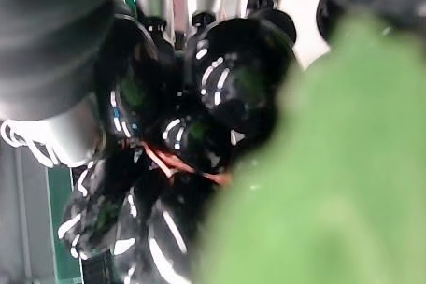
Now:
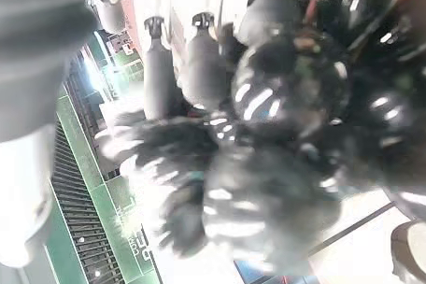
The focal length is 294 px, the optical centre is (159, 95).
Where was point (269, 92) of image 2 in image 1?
moved
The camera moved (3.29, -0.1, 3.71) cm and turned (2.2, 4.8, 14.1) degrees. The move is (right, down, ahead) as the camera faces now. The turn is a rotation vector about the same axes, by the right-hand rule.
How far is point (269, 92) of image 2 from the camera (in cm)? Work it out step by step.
Same point in image 1: it moved, so can't triangulate
Estimated depth ~ 7.8 cm
